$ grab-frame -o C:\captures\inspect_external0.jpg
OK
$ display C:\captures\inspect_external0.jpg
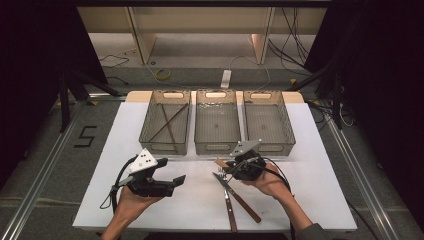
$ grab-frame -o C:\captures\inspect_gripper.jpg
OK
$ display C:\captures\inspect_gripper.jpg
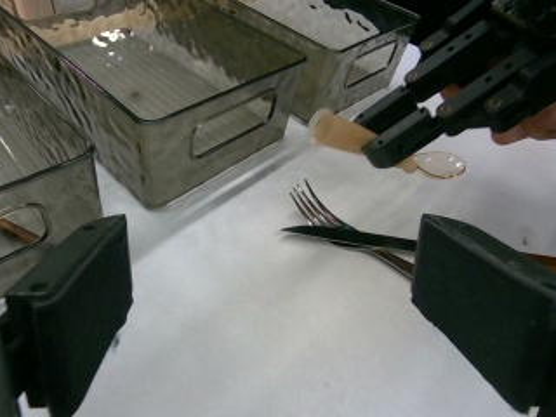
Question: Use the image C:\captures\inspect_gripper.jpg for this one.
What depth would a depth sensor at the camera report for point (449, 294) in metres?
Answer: That's 0.087 meters.

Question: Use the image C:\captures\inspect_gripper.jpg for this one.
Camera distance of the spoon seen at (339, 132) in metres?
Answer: Close to 0.211 meters.

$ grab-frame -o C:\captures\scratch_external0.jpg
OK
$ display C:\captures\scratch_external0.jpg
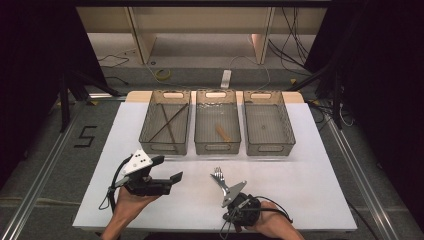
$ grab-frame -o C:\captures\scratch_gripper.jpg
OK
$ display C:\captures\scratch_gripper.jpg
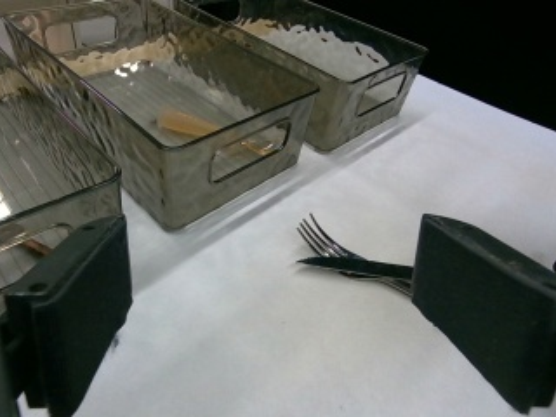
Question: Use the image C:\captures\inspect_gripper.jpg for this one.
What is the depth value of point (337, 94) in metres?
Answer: Close to 0.357 meters.

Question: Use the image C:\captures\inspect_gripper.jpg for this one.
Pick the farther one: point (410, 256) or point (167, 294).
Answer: Point (410, 256) is the farther one.

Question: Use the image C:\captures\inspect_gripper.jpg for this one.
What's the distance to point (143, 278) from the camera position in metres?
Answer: Maybe 0.224 meters.

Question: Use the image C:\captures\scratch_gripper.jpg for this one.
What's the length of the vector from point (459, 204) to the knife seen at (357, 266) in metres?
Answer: 0.145 meters

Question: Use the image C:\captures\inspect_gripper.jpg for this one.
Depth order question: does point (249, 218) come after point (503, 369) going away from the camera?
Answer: yes

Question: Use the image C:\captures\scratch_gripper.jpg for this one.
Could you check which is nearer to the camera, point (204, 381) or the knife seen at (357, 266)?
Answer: It's point (204, 381).

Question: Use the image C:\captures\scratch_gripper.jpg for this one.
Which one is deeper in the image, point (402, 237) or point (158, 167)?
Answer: point (402, 237)

